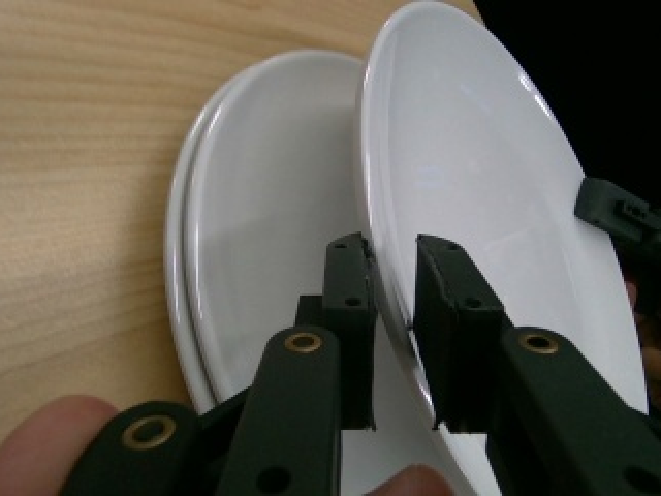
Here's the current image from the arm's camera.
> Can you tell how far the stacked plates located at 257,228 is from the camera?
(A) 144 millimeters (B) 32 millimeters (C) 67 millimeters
A
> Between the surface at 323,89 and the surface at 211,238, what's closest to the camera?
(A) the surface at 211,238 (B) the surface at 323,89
A
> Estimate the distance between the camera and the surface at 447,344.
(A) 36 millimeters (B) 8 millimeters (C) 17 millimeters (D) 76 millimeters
D
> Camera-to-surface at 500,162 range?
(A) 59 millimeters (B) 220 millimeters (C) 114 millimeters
B
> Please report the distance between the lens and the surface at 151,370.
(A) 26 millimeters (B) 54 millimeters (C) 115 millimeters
C
